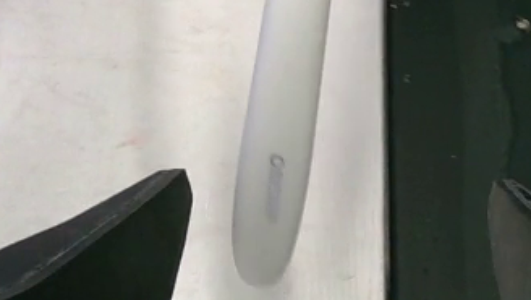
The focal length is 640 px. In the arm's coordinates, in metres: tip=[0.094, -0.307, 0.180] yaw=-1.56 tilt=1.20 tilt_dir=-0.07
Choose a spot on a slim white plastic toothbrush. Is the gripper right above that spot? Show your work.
Slim white plastic toothbrush: pixel (276, 150)
Where the gripper would land: (285, 254)
Gap right in the image ≈ -0.016 m
Gap up in the image ≈ 0.003 m
Image right, in the arm's axes = (cos(yaw), sin(yaw)) = (cos(-1.56), sin(-1.56)) = (0.011, -1.000)
Image up, in the arm's axes = (-sin(yaw), cos(yaw)) = (1.000, 0.011)
Move = gap right × image right + gap up × image up = -0.016 × (0.011, -1.000) + 0.003 × (1.000, 0.011) = (0.003, 0.016) m
New position = tip + move = (0.094, -0.307) + (0.003, 0.016) = (0.097, -0.291) m
Distance to move = √(0.003² + 0.016²) = 0.016 m
Lined up (within 0.02 m)? 0.016 < 0.02, so yes
